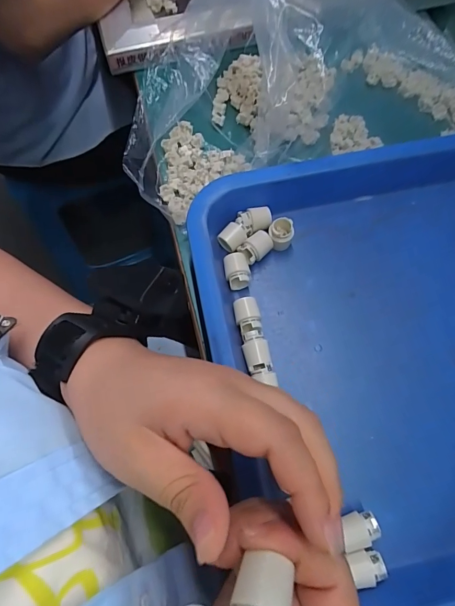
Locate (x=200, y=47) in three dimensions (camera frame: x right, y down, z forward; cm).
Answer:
(-2.7, -25.3, 37.1)

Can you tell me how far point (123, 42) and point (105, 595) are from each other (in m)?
0.469

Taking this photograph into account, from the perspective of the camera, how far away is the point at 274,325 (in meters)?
0.314

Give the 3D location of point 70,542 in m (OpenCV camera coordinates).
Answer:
(-0.064, 0.097, 0.151)

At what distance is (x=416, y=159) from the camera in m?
0.336

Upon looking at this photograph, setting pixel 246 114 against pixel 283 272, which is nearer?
pixel 283 272

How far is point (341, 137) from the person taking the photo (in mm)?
379

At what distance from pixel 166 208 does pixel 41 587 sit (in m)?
0.284

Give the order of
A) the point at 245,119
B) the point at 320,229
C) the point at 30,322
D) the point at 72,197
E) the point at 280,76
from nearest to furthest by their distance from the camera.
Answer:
the point at 30,322 < the point at 280,76 < the point at 320,229 < the point at 245,119 < the point at 72,197

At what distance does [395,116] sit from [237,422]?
1.315 ft

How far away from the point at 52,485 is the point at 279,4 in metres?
0.342

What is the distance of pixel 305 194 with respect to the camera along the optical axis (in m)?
0.338

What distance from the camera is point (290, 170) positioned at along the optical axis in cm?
32.3

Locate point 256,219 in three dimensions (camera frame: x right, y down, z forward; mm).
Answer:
(26, -75, 332)

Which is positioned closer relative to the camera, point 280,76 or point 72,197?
point 280,76

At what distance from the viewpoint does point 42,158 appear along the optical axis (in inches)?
22.71

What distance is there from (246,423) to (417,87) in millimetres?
429

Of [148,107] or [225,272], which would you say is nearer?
[225,272]

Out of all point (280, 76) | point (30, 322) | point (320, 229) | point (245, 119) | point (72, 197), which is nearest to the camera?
point (30, 322)

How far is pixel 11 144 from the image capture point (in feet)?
1.847

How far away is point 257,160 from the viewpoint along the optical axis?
1.129 ft

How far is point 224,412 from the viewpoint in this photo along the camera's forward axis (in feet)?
0.481

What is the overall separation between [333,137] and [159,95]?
0.181m
